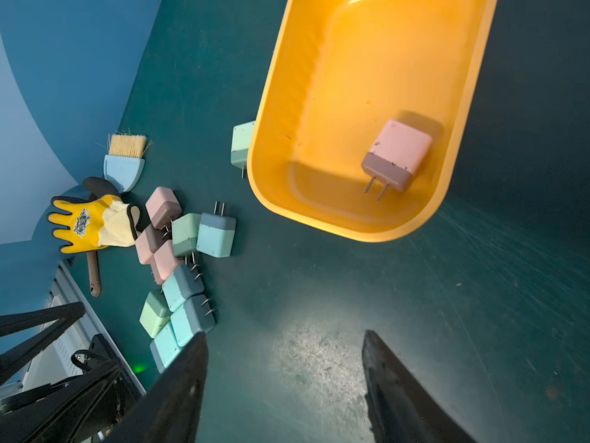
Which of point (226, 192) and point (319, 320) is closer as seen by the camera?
point (319, 320)

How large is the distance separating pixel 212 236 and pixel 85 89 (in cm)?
39.1

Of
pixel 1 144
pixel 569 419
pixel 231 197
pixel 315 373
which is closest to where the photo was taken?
pixel 569 419

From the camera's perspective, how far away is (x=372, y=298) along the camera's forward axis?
0.237 metres

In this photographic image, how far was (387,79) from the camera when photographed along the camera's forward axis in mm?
246

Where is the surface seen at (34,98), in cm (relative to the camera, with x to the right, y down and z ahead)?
(-43.5, -19.0, 37.5)

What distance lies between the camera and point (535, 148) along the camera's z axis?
0.198 metres

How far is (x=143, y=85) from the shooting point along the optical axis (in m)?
0.441

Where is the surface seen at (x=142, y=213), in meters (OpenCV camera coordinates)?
(-0.244, -0.012, 0.378)

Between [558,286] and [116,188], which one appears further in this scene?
[116,188]

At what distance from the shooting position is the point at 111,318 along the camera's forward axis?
0.410 m

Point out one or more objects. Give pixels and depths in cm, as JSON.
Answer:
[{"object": "pink plug", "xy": [396, 156], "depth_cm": 21.0}]

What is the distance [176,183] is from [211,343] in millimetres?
220

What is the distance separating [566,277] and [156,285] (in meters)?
0.441

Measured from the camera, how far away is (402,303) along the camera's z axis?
226 mm

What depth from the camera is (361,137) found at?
0.827 ft

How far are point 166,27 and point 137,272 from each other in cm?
41.1

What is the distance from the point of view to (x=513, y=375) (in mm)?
193
